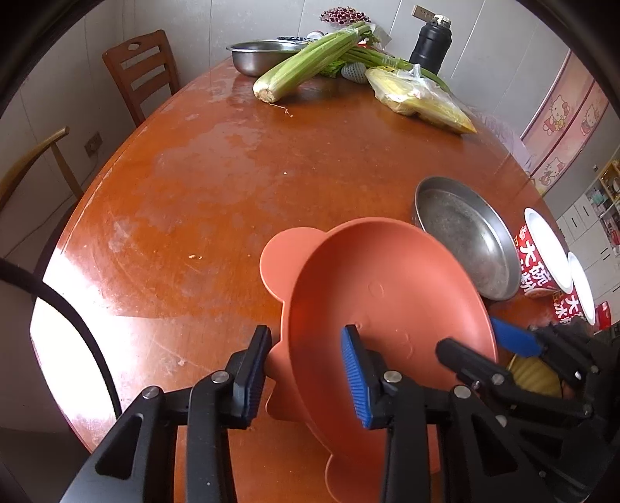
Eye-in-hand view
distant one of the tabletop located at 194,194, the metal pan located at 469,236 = The metal pan.
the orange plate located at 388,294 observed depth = 14.7 cm.
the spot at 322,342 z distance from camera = 12.3 cm.
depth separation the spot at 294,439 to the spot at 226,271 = 4.1 cm.
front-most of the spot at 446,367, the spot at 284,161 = The spot at 446,367.
